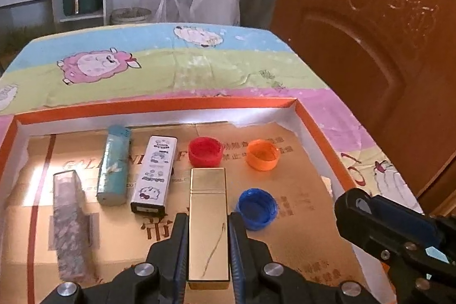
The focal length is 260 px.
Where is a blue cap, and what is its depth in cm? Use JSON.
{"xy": [257, 206], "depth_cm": 18.8}
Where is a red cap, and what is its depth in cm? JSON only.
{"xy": [206, 151], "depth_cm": 22.2}
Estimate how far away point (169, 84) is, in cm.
31.2
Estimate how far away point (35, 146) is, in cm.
21.0
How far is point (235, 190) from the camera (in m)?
0.206
